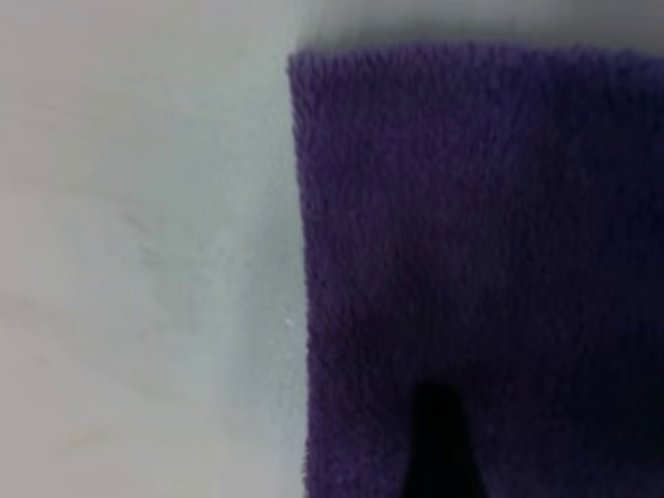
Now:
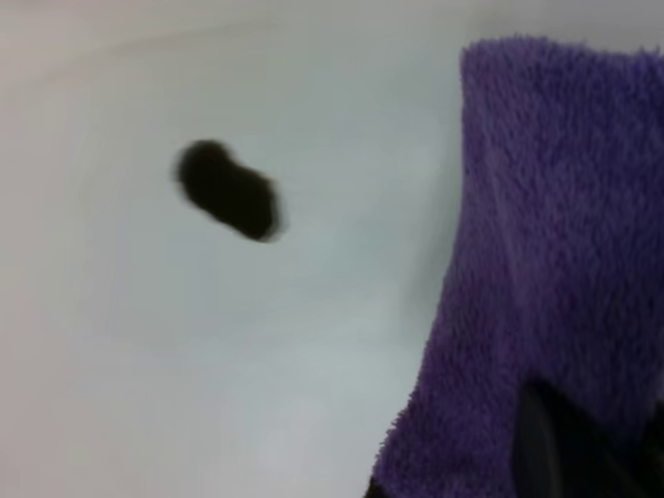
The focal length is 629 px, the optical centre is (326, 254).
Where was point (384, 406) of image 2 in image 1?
out of view
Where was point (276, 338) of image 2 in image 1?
out of view
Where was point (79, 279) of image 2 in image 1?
out of view
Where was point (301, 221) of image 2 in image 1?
out of view
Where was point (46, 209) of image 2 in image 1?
out of view
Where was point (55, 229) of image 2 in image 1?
out of view
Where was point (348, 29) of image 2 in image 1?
out of view
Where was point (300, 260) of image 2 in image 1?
out of view
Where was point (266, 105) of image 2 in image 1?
out of view
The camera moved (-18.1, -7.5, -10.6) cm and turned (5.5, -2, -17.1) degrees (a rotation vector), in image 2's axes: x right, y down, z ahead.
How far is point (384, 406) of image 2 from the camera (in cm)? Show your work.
Match in image 1: out of view, so can't triangulate
Depth ≈ 25.6 cm
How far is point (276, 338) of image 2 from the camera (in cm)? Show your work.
Match in image 1: out of view, so can't triangulate
Depth ≈ 25.8 cm
